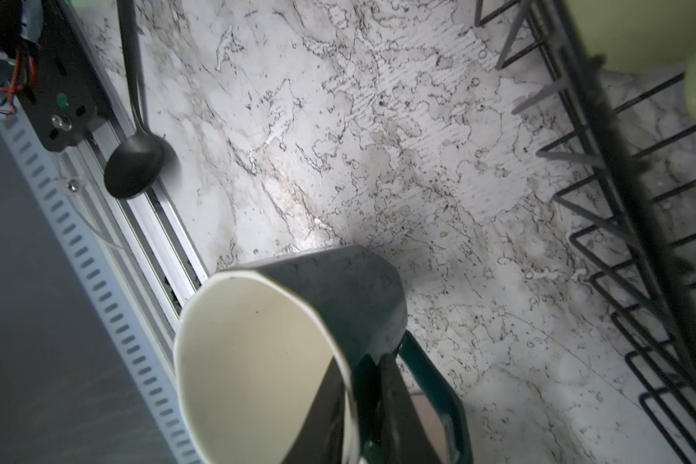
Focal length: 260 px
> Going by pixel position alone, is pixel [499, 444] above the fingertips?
Nope
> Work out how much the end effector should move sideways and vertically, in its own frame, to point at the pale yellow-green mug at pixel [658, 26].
Right by 12.0 centimetres and up by 10.8 centimetres
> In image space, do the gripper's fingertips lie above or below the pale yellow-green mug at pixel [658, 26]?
Below
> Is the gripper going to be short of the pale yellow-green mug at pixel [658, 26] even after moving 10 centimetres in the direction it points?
Nope
